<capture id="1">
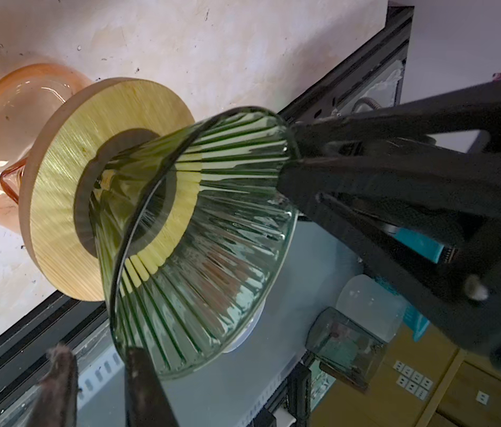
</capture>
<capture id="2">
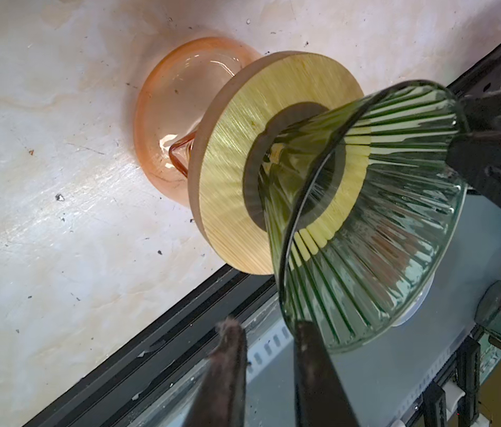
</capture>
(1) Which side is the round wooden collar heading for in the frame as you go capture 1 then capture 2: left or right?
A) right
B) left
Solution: A)
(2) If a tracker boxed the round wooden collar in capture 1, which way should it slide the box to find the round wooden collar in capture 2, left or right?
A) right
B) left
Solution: A)
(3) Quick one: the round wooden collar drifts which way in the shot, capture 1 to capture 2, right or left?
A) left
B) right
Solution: B)
